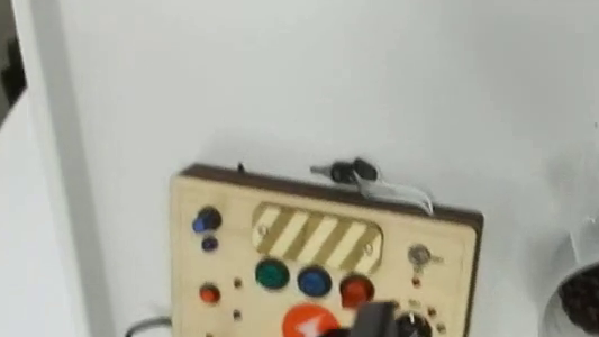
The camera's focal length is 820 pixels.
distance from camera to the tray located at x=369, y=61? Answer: 20.1 inches
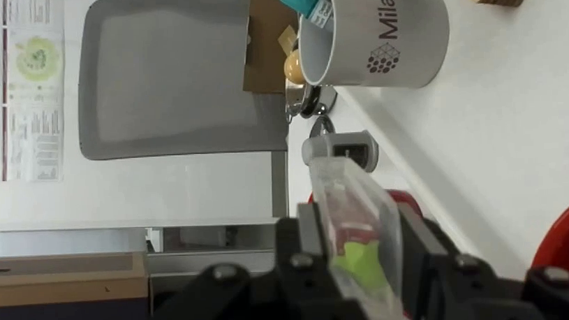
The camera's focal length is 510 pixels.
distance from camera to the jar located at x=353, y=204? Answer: 6.6 inches
